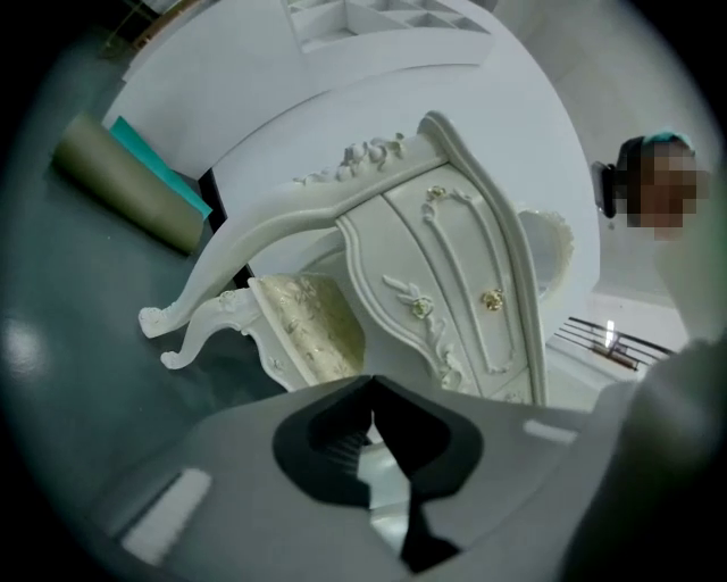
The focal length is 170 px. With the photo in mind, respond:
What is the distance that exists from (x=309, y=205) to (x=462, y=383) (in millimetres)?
349

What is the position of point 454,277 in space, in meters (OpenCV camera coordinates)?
(0.109, -0.016, 0.199)

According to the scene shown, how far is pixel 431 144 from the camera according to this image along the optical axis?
19.1cm

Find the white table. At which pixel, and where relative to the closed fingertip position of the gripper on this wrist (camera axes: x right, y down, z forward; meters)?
(456, 250), offset (0.100, -0.102, 0.081)

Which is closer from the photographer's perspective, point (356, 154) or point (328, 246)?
point (356, 154)

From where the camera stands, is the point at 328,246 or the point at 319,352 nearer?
the point at 319,352

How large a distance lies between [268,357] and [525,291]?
0.392 m

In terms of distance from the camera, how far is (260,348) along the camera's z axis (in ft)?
0.713

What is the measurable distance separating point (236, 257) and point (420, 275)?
25.5 cm

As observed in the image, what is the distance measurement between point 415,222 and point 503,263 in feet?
0.453

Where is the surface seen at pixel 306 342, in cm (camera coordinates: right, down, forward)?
(-8.3, 7.2, 22.2)

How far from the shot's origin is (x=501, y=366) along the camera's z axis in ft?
0.785

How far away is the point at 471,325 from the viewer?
219mm

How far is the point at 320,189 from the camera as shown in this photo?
0.653ft

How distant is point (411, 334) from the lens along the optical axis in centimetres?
21.3

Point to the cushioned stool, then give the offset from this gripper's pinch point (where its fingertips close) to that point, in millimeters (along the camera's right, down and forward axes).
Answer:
(306, 331), offset (-92, 4, 117)

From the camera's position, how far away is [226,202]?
57.9cm

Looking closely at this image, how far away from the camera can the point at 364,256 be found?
19.8cm
